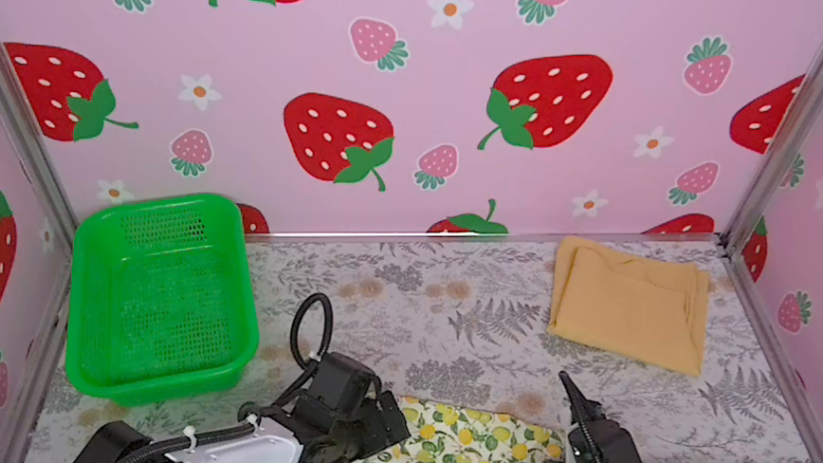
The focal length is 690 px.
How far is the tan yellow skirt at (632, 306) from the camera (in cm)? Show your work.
Physical size: about 25.3 cm
Edge pixels: (555, 284), (708, 327)
Size in pixels = sqrt((708 - 555)^2 + (327 - 284)^2) = 159 px
Distance from the camera = focal length * physical size / size in pixels = 690 * 25.3 / 159 = 109.8 cm
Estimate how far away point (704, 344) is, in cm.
109.6
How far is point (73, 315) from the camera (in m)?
1.02
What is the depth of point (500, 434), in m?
0.98
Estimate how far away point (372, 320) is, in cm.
113.3
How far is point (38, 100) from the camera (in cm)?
105.5
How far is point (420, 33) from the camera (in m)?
0.98
